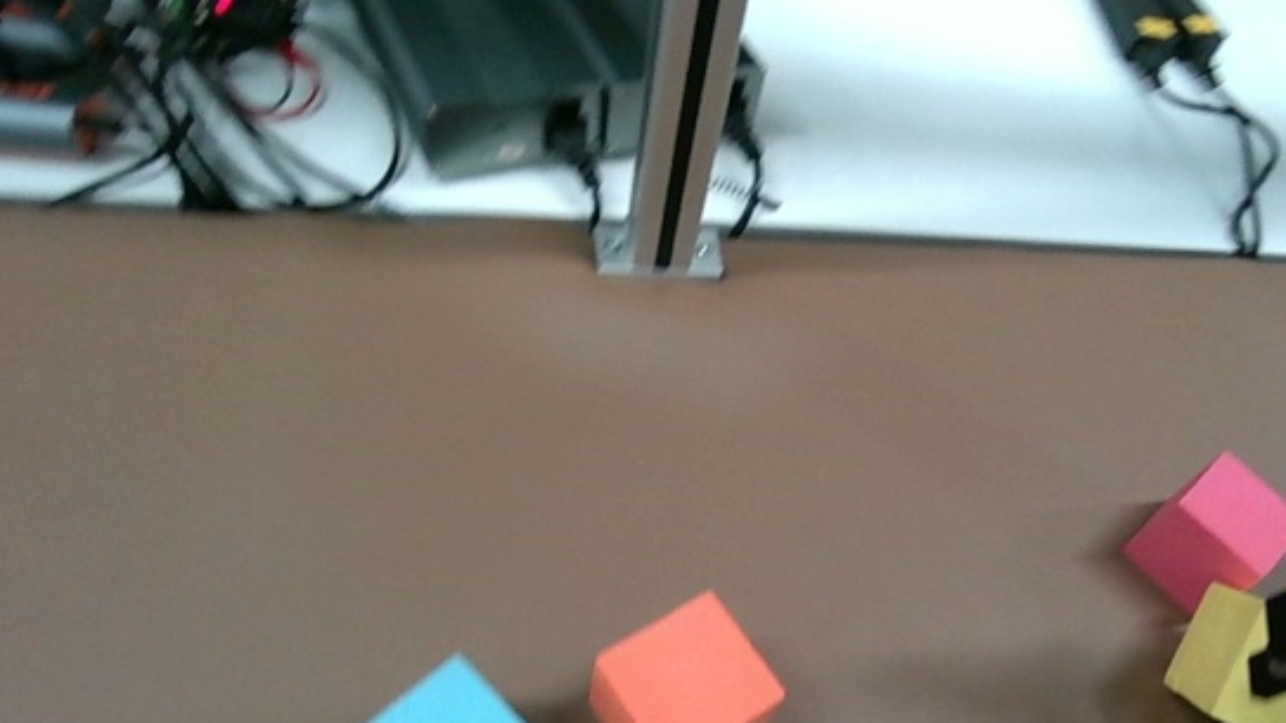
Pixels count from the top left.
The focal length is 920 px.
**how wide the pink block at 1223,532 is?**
8.3 centimetres.

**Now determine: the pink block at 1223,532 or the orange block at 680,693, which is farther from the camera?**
The pink block.

